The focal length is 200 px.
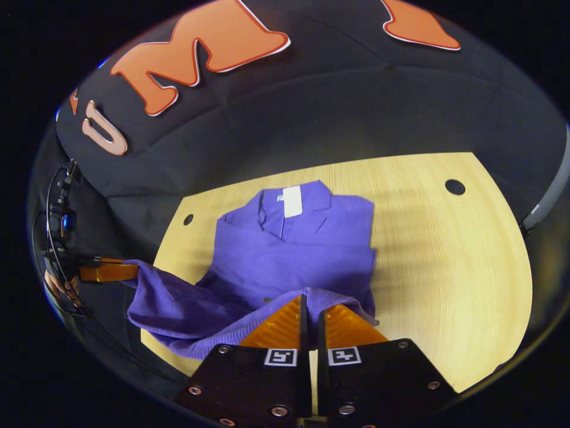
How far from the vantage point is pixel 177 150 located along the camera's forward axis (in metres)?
0.45

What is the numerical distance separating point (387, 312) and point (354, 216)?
0.22m

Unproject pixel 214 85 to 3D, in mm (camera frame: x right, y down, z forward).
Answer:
(-141, -270, 261)

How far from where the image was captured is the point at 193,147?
442mm

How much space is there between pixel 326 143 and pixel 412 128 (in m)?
0.22

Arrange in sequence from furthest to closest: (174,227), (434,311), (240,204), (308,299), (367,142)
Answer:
(174,227) > (240,204) > (367,142) > (434,311) > (308,299)

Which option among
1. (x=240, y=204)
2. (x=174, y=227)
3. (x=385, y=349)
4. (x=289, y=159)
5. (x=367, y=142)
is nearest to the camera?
(x=385, y=349)

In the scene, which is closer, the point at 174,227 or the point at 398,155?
the point at 398,155

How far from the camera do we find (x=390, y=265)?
0.29 m

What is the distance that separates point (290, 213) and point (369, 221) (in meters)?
0.18

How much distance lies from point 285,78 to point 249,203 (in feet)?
1.20

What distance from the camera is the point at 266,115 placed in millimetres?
346

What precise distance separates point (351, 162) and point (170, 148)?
1.703 ft

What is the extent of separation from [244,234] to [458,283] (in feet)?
1.51

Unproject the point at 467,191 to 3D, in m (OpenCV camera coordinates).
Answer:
(0.431, -0.068, 0.294)

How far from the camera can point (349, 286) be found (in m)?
0.28

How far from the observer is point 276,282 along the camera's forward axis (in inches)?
12.75

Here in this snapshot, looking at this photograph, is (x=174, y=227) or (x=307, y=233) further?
(x=174, y=227)

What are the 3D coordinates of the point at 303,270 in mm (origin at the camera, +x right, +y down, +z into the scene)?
(32, 115, 325)

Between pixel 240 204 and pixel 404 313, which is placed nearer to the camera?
pixel 404 313

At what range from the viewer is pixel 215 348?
0.06m

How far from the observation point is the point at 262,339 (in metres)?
0.08

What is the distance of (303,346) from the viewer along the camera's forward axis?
2.89 inches
